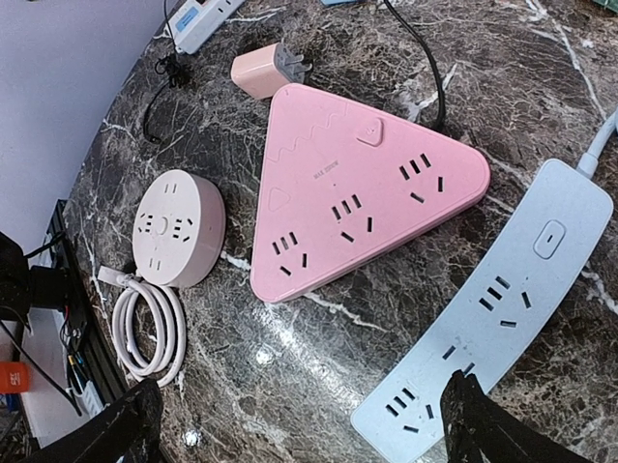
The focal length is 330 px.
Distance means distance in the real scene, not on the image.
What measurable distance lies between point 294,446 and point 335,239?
0.148 metres

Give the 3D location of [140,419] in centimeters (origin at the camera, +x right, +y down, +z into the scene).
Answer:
(-4.8, 5.5, 7.6)

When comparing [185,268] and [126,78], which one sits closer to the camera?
[185,268]

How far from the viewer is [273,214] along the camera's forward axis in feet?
0.632

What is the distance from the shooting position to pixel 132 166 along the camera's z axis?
367 mm

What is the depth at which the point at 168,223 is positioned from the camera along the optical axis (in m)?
0.257

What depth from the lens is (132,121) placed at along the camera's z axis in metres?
0.395

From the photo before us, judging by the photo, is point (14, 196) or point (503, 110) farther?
point (14, 196)

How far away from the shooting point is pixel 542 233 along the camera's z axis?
0.419ft

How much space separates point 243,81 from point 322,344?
201 millimetres

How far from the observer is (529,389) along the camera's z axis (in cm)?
13.7

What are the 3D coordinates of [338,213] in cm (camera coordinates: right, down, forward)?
(1.6, -1.0, 17.6)

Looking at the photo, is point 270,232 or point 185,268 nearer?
point 270,232

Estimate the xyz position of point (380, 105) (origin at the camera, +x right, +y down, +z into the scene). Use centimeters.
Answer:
(4.9, -8.6, 21.3)

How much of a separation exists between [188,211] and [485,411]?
0.234m

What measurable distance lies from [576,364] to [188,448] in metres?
0.306

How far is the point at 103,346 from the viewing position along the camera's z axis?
13.35 inches

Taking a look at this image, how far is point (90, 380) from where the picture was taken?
0.345m

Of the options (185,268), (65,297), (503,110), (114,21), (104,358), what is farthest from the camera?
(114,21)

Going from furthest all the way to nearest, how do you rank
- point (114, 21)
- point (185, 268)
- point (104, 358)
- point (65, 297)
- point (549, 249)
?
point (114, 21)
point (65, 297)
point (104, 358)
point (185, 268)
point (549, 249)

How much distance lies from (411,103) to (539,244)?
0.123 m

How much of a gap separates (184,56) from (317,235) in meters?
0.332

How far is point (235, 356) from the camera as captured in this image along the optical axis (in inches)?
9.26
